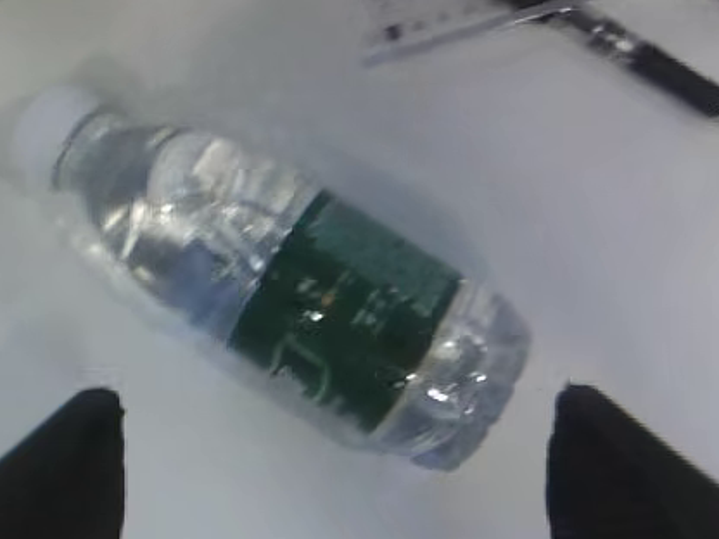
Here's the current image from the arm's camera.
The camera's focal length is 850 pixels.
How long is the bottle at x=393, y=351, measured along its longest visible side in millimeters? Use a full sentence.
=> The physical length of the bottle at x=393, y=351 comes to roughly 174 mm.
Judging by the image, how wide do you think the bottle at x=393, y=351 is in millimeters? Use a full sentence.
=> Edge to edge, the bottle at x=393, y=351 spans 58 mm.
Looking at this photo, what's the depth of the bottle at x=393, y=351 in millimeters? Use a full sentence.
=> The z-distance from the camera to the bottle at x=393, y=351 is 249 mm.
